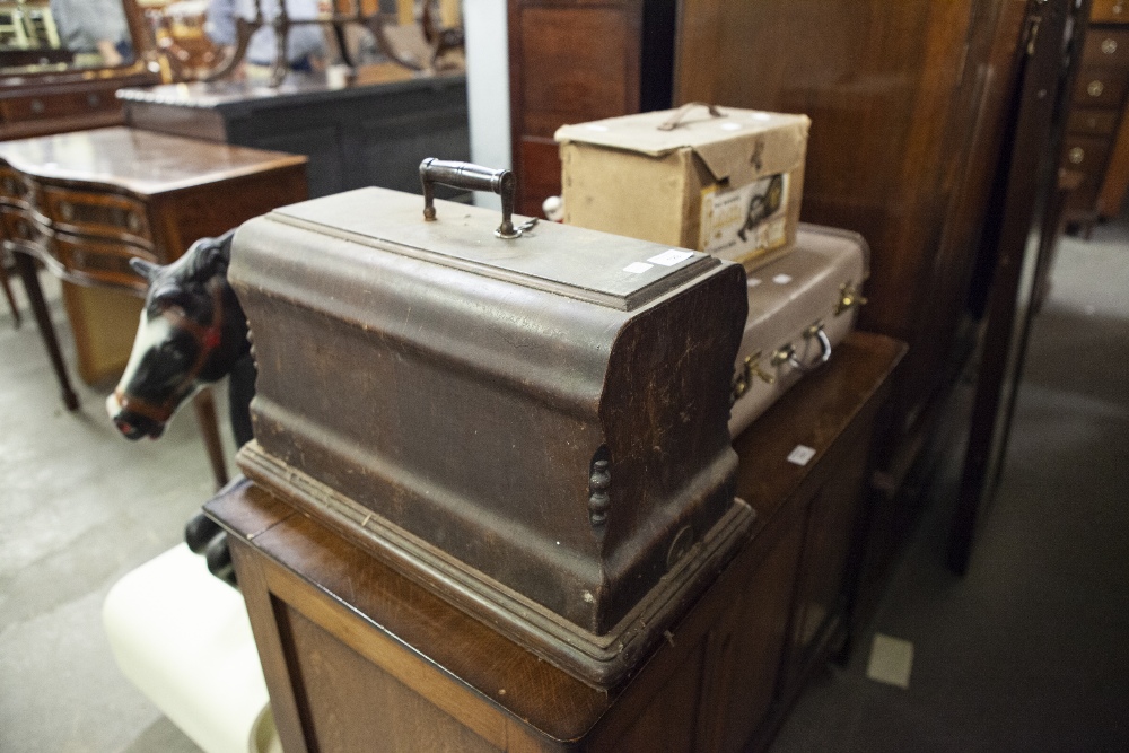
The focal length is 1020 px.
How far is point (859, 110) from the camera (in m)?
1.56
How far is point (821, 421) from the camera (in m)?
1.41
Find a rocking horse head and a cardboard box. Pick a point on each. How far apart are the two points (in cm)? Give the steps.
Rocking horse head: at (178, 336), depth ≈ 130.8 cm
Cardboard box: at (689, 180), depth ≈ 124.1 cm
Offset across the image ≈ 67.5 cm
Depth offset = 130.8 - 124.1 = 6.7 cm
Total distance = √(offset across the image² + depth offset²) = √(67.5² + 6.7²) = 67.8 cm
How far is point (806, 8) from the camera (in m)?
1.55
